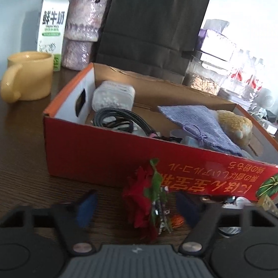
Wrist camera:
The estimated distance from the milk carton at pixel (52, 30) to the red fabric rose at pixel (139, 205) is 48.0 cm.
From the red cardboard box at pixel (99, 152) to the yellow mug at pixel (26, 80) it is 22.6 cm.
The range from the camera to the red cardboard box at pixel (99, 152) is 16.0 cm.
In terms of distance to the camera, between the milk carton at pixel (52, 30) and the yellow mug at pixel (26, 80) the larger belongs to the milk carton.
From the camera's viewpoint, the farther of the point at (92, 151) and the red fabric rose at pixel (139, 205) is the point at (92, 151).
